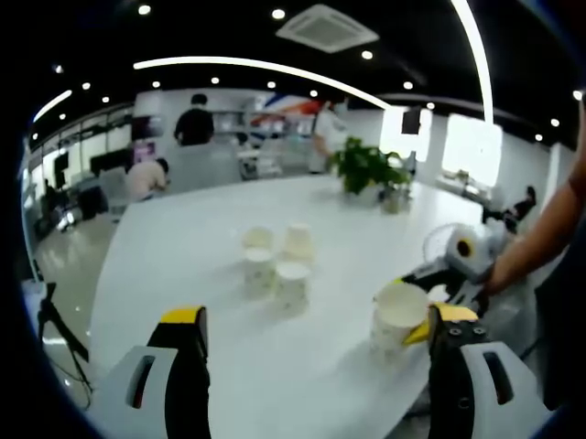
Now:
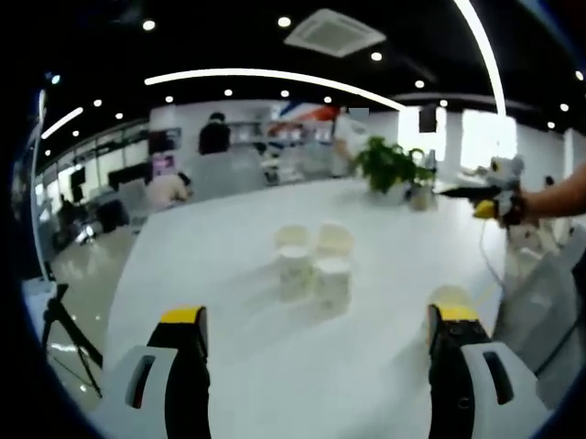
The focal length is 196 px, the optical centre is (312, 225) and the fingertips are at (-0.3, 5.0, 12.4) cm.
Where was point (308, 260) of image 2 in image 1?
[268, 264]
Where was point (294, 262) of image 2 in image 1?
[256, 266]
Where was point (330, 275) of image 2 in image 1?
[288, 280]
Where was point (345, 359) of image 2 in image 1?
[300, 359]
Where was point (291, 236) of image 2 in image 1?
[257, 239]
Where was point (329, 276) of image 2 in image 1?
[287, 281]
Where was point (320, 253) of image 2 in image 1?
[283, 257]
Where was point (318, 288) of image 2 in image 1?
[278, 290]
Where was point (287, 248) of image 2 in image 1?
[253, 250]
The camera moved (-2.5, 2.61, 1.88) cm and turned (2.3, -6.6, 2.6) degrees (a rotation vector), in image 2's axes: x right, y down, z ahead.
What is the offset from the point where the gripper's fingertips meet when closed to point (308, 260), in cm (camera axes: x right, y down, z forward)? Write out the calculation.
In image 1: (268, 264)
Lens distortion: too large to triangulate
Depth ≈ 31.2 cm
Right of the camera = (x − centre x) × depth ÷ focal length = (308 − 312) × 31.2 ÷ 196 = -0.6 cm
Down from the camera = (y − centre y) × depth ÷ focal length = (260 − 225) × 31.2 ÷ 196 = 5.6 cm
From the fingertips = (right, down, depth) − fingertips = (-0.6, 5.6, 31.2) − (-0.3, 5.0, 12.4) = (-0.3, 0.6, 18.8) cm
Between the fingers? no
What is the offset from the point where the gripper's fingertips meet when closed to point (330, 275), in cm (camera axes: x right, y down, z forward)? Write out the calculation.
In image 1: (288, 280)
Lens distortion: too large to triangulate
Depth ≈ 26.6 cm
Right of the camera ≈ 2.6 cm
Down from the camera ≈ 7.0 cm
From the fingertips = (right, down, depth) − fingertips = (2.6, 7.0, 26.6) − (-0.3, 5.0, 12.4) = (2.9, 2.0, 14.2) cm
Between the fingers? no
